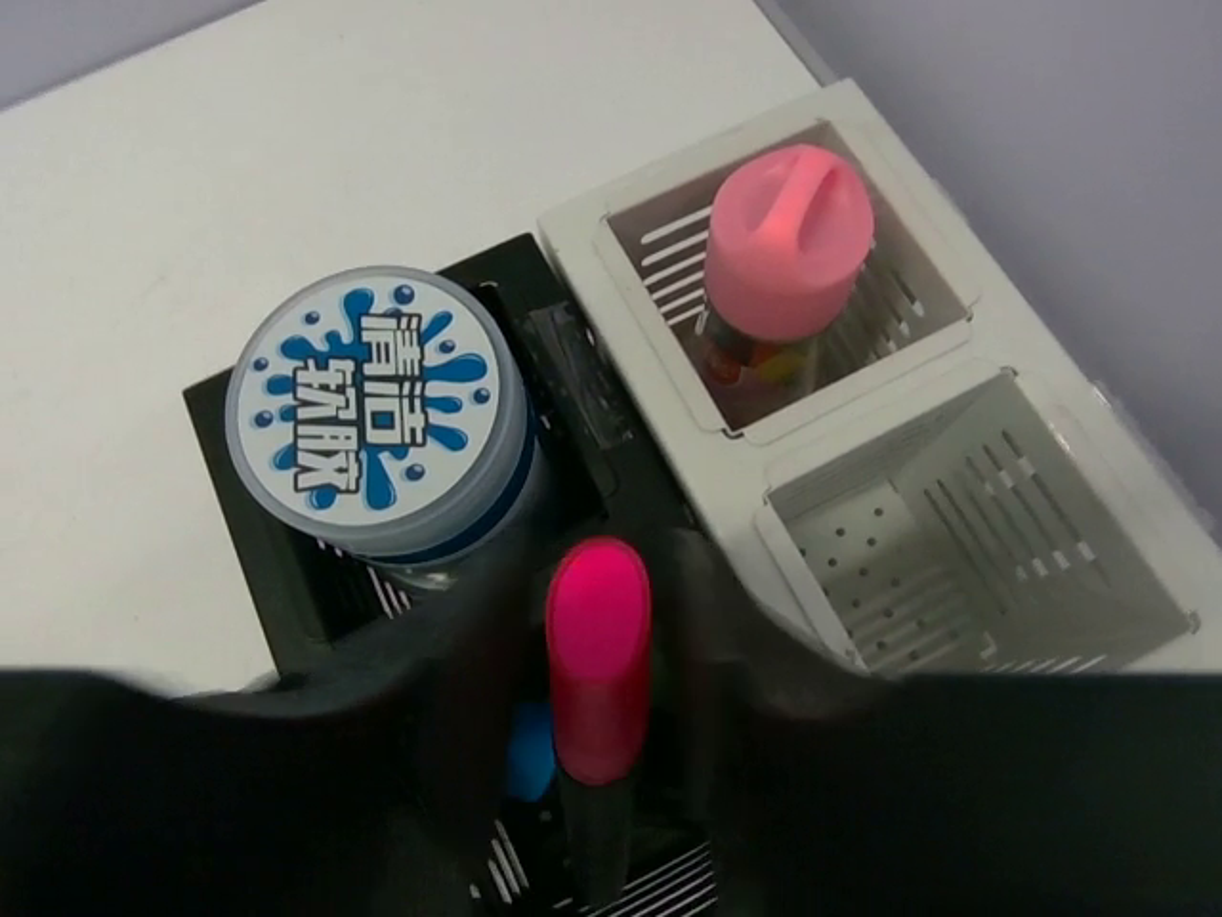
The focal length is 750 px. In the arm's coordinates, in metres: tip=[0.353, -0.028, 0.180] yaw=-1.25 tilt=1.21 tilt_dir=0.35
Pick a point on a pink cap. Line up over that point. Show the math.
Pink cap: pixel (791, 228)
Going straight down, the gripper lands at: (649, 636)
Offset right in the image ≈ 0.044 m
Offset up in the image ≈ 0.078 m
Image right, in the arm's axes = (cos(yaw), sin(yaw)) = (cos(-1.25), sin(-1.25)) = (0.315, -0.949)
Image up, in the arm's axes = (-sin(yaw), cos(yaw)) = (0.949, 0.315)
Move = offset right × image right + offset up × image up = 0.044 × (0.315, -0.949) + 0.078 × (0.949, 0.315) = (0.088, -0.017) m
New position = tip + move = (0.353, -0.028) + (0.088, -0.017) = (0.441, -0.045) m
Length of the move = √(0.088² + (-0.017)²) = 0.090 m
Lined up before the move (within 0.02 m)? 0.090 ≥ 0.02, so no
